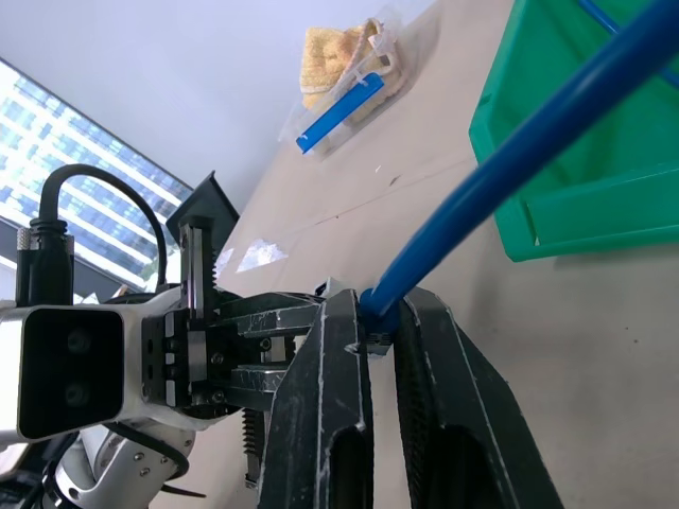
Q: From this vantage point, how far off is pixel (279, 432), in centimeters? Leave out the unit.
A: 6.0
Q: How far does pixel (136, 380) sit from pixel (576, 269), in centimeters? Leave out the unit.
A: 19.3
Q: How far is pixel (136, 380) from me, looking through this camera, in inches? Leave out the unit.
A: 6.6
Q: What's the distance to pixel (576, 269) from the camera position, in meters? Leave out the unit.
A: 0.184
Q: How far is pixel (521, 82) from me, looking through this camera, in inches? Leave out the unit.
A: 7.9
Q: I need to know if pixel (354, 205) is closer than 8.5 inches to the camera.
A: No.
